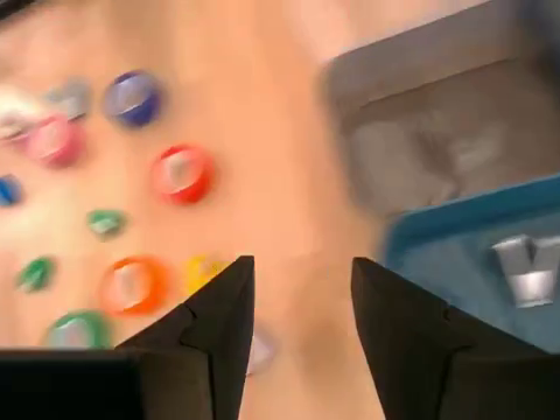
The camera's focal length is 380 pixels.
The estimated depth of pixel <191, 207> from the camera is 41.6 cm.
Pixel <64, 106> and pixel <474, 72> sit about 49.3 cm from each other.
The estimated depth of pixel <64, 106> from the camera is 50.1 cm.
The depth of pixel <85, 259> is 44.2 cm.
